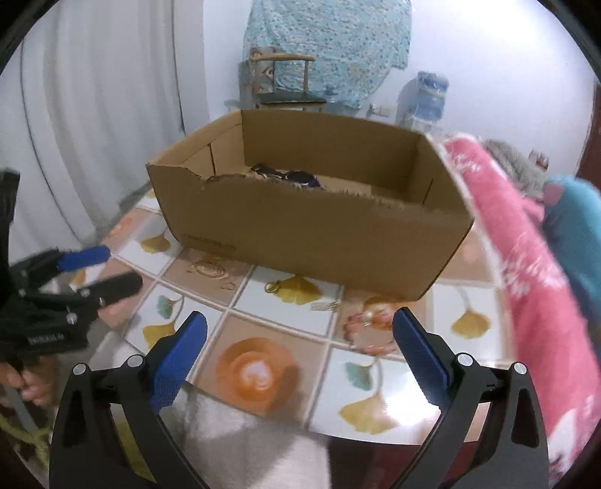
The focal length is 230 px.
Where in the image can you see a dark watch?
(297,177)

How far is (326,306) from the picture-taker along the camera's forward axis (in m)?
0.234

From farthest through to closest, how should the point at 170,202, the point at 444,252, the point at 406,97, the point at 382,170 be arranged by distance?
the point at 406,97, the point at 382,170, the point at 170,202, the point at 444,252

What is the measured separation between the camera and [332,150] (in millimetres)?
353

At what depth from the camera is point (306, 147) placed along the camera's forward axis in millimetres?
361

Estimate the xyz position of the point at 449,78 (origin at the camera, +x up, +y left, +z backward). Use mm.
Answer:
(1340, -1160, -1125)

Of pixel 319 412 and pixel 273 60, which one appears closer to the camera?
pixel 319 412

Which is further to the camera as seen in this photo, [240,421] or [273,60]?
[273,60]

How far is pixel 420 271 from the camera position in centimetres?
20.1

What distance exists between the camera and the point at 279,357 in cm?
19.6

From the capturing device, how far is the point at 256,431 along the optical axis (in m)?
0.148

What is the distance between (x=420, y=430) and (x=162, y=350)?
21.6cm

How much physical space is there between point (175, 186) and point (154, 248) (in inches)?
5.24

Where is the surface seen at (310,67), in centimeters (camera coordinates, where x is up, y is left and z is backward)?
(146.5, -9.1, -142.8)

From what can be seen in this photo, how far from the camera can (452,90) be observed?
118.9 cm

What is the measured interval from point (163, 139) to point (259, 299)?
1586 mm

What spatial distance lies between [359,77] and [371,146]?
1.651 metres

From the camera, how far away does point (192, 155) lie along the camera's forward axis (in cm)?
26.4
